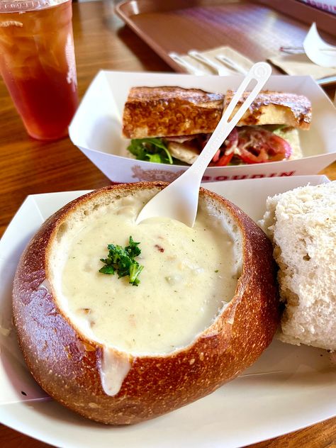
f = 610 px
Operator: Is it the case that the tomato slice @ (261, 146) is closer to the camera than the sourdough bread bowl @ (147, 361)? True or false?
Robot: false
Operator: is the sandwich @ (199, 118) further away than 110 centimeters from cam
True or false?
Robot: false
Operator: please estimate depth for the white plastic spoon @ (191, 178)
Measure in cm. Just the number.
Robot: 38.7
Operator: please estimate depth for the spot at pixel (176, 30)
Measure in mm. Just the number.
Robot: 675
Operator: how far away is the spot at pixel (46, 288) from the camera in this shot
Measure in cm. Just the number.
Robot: 33.0
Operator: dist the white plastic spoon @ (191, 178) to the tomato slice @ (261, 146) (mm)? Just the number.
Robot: 123
